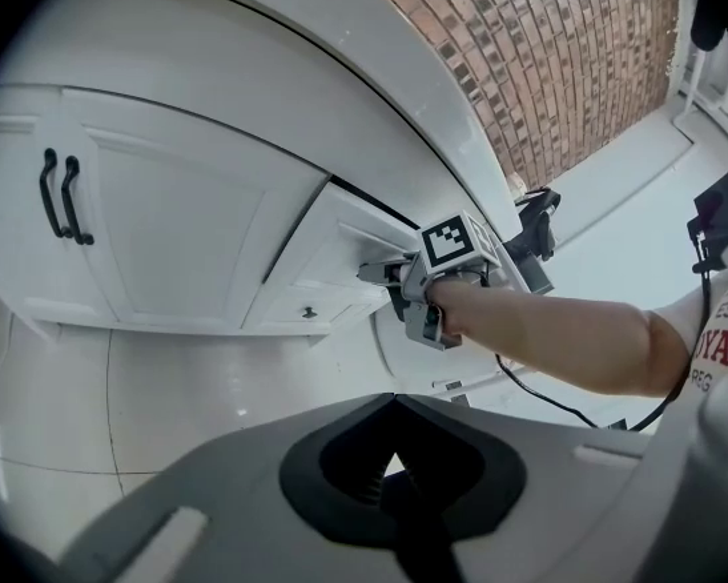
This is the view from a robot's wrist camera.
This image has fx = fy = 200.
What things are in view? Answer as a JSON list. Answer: ["white cabinets", "black handles", "small knob", "brick-patterned wall", "tiled floor", "person's arm", "hand-held gripper device", "cube with black-and-white marker", "black cable"]
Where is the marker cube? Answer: The marker cube is on the device at the end of the person's arm, next to a white cabinet door.
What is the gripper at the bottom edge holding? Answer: Nothing visible
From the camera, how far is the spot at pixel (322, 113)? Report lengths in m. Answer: 0.148
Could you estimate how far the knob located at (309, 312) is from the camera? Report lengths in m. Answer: 0.485
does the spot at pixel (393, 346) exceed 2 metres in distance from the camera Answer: no
